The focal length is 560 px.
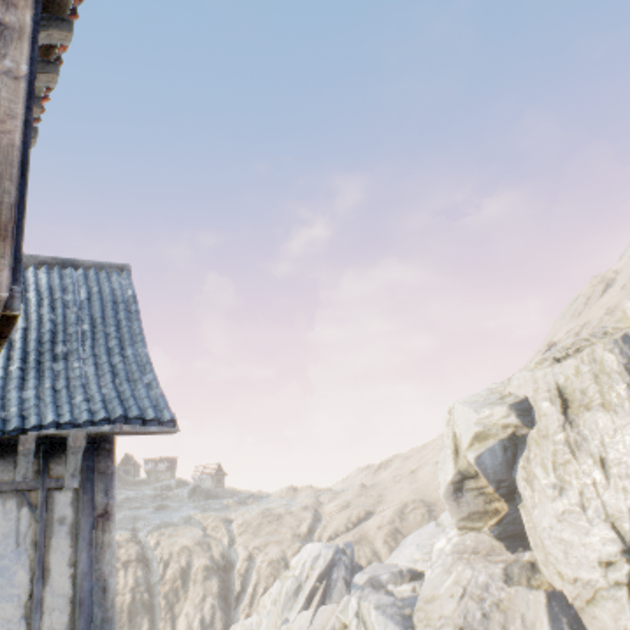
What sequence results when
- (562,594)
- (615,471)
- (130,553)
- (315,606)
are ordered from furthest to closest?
(130,553) → (315,606) → (562,594) → (615,471)

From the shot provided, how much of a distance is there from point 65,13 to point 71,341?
429cm

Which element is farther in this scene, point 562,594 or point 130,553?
point 130,553

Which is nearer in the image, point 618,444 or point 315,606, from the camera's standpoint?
point 618,444

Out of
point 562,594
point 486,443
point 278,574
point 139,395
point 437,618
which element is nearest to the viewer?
point 139,395

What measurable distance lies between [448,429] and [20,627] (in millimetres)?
40322

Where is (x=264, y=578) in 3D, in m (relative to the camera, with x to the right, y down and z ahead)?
(-5.12, 23.67, 52.56)

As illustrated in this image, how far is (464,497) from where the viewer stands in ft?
129

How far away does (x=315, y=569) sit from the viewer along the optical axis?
43682 millimetres

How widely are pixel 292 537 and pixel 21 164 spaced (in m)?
63.6

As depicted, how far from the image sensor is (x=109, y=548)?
19.6ft

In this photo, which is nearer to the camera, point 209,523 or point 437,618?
point 437,618

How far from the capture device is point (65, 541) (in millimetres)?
5717

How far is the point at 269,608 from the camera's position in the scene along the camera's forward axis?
4456cm

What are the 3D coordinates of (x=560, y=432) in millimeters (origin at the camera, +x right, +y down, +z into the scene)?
(12919, 6189, 33198)

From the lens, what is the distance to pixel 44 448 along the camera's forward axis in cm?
583

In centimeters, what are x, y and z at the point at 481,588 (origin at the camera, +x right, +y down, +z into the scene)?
(902, 1533, 3468)

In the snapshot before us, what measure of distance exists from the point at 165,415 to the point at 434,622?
33.5 m

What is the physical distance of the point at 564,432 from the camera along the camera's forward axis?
33.1m

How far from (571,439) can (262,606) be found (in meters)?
28.2

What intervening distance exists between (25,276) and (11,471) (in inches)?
138

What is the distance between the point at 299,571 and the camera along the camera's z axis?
44660 millimetres

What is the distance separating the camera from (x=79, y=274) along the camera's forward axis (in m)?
8.53
